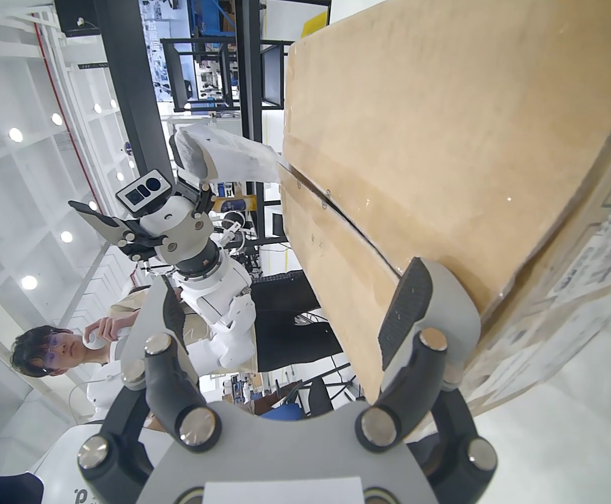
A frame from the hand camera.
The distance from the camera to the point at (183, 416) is 59 millimeters.
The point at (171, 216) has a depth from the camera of 255 millimeters.
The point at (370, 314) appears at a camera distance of 159 millimeters.
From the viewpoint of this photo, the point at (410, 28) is 94 millimeters away.
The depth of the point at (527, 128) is 65 millimeters.
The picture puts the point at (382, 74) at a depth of 112 millimeters.
